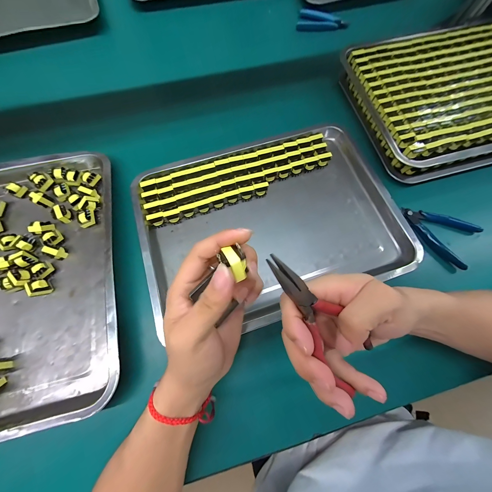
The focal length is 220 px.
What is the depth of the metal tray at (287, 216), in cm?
34.6
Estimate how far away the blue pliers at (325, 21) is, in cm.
49.2
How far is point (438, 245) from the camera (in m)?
0.336
